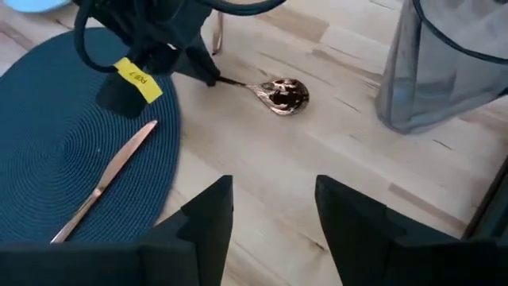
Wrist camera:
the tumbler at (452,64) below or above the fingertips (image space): above
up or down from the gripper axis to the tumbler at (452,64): up
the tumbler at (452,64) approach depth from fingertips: 0.040 m
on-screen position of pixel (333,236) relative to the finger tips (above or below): below
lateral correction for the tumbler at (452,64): 0.092 m to the right
